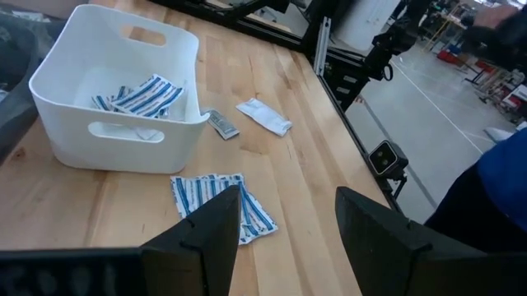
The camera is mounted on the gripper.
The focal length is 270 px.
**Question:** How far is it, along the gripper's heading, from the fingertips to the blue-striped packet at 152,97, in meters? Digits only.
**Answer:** 0.243

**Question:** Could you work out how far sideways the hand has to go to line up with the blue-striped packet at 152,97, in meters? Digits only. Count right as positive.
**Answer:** -0.154

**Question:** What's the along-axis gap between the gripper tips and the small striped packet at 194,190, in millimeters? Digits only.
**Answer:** 154

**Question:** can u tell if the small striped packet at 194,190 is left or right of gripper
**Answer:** left

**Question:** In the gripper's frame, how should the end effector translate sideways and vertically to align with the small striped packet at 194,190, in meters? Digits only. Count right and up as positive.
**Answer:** -0.086, -0.081

